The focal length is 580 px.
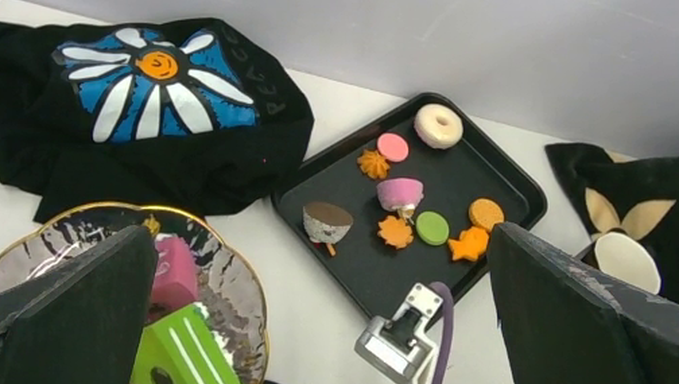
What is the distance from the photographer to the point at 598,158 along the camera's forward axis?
86.3cm

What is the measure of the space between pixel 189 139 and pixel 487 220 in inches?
15.34

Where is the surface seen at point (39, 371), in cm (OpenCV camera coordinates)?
(-4.6, 2.7, 8.9)

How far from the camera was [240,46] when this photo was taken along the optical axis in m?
0.719

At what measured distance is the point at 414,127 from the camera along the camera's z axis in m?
0.827

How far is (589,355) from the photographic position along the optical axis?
95 mm

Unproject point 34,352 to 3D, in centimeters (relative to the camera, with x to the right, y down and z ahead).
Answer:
(-4.6, 2.4, 8.8)

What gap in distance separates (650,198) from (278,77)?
0.506m

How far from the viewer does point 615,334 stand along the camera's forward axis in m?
0.087

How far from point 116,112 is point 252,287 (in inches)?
13.18

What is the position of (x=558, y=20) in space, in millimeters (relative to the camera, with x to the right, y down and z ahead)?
(278, -218, 734)

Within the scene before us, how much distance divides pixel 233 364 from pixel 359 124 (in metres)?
0.515

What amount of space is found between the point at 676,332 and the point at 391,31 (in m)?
0.709

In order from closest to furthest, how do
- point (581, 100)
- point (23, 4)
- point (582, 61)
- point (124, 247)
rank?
point (124, 247)
point (23, 4)
point (582, 61)
point (581, 100)

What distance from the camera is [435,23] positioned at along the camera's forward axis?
74.0cm

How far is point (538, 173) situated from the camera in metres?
0.858

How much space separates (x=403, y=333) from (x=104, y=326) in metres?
0.278

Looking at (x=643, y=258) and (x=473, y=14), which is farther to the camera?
(x=473, y=14)

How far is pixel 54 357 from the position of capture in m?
0.093

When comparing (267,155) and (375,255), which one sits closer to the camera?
(267,155)

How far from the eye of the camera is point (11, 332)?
0.082m

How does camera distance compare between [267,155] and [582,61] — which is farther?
[582,61]

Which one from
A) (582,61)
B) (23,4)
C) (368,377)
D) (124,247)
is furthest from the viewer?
(582,61)
